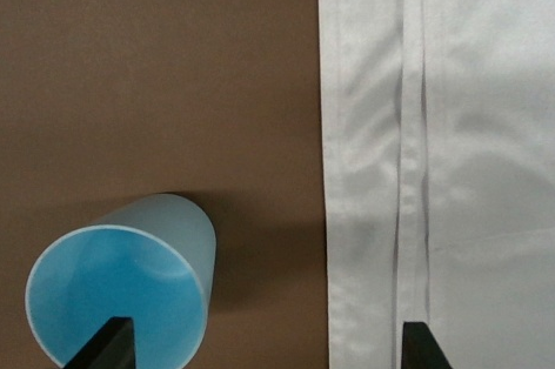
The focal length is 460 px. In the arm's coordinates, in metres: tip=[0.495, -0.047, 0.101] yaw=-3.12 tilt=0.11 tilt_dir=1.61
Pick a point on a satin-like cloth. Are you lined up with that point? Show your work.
Satin-like cloth: pixel (496, 14)
Where the gripper would land: (279, 239)
Gap right in the picture ≈ 0.120 m
Gap up in the picture ≈ 0.124 m
Picture right, in the arm's axes = (cos(yaw), sin(yaw)) = (cos(-3.12), sin(-3.12)) = (-1.000, -0.022)
Picture up, in the arm's axes = (-sin(yaw), cos(yaw)) = (0.022, -1.000)
Move = gap right * picture right + gap up * picture up = 0.120 * (-1.000, -0.022) + 0.124 * (0.022, -1.000) = (-0.117, -0.127) m
Target = tip + move = (0.495, -0.047) + (-0.117, -0.127) = (0.378, -0.174) m
Distance to move = sqrt((-0.117)^2 + (-0.127)^2) = 0.173 m
Lined up (within 0.02 m)? 0.173 >= 0.02, so no
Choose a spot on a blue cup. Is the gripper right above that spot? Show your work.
Blue cup: pixel (138, 264)
Where the gripper would land: (279, 239)
Gap right in the picture ≈ -0.084 m
Gap up in the picture ≈ -0.014 m
Picture right, in the arm's axes = (cos(yaw), sin(yaw)) = (cos(-3.12), sin(-3.12)) = (-1.000, -0.022)
Picture up, in the arm's axes = (-sin(yaw), cos(yaw)) = (0.022, -1.000)
Move = gap right * picture right + gap up * picture up = -0.084 * (-1.000, -0.022) + (-0.014) * (0.022, -1.000) = (0.084, 0.016) m
Target = tip + move = (0.495, -0.047) + (0.084, 0.016) = (0.579, -0.031) m
Distance to move = sqrt(0.084^2 + 0.016^2) = 0.086 m
Lined up (within 0.02 m)? 0.086 >= 0.02, so no
